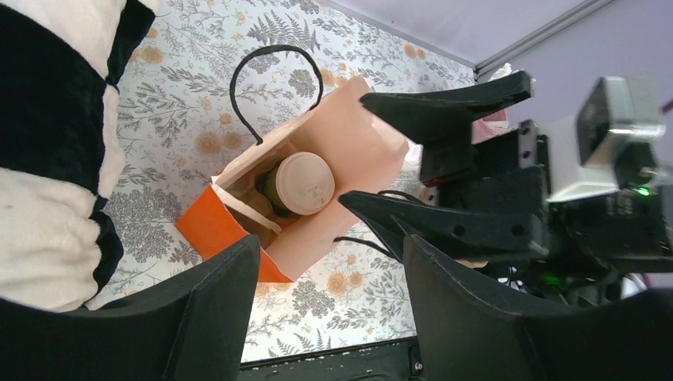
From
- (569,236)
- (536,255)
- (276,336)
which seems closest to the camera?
(536,255)

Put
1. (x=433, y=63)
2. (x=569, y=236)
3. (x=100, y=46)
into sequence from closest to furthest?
(x=569, y=236)
(x=100, y=46)
(x=433, y=63)

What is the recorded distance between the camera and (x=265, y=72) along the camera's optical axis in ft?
2.08

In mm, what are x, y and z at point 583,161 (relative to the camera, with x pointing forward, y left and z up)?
(200, -146, 19)

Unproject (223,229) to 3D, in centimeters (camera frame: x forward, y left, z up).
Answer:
(33.7, 11.4, -3.5)

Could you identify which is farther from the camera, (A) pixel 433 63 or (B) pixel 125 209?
(A) pixel 433 63

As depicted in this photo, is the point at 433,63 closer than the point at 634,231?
No

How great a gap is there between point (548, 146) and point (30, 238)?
0.41 m

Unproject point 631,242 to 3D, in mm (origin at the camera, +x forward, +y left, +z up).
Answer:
(226, -196, -32)

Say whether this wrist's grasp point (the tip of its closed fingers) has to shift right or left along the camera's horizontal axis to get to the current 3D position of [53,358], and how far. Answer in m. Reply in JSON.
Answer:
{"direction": "left", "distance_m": 0.036}

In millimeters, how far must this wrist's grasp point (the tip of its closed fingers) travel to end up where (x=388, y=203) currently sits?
82

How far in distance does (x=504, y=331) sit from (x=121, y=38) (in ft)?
1.83

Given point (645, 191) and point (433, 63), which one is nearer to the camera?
point (645, 191)

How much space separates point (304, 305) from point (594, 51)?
875 mm

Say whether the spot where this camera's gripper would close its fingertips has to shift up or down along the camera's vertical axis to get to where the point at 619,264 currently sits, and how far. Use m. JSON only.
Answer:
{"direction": "down", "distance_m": 0.034}

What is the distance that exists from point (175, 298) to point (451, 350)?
0.07 m

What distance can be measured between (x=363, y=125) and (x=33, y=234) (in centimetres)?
34.2

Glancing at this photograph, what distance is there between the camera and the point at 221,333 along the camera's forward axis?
3.90 inches

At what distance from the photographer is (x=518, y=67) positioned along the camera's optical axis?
37.56 inches

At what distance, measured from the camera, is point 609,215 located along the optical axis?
0.23 m

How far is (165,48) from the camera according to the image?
0.54m

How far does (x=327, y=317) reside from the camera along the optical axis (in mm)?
596

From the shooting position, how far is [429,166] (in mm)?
290

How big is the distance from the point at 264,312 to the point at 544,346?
1.760 feet

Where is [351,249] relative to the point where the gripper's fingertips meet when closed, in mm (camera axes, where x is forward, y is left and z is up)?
(503, -29, -87)

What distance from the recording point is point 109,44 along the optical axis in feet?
1.38

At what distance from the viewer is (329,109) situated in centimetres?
42.8
